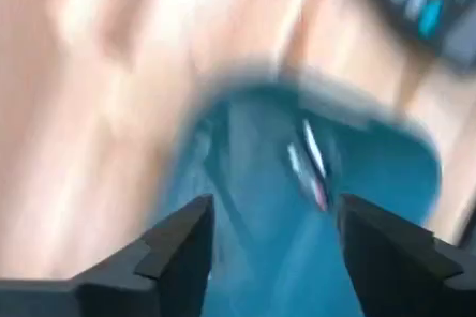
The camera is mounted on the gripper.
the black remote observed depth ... 23.0 centimeters
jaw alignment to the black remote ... right by 13.0 centimeters; up by 7.1 centimeters
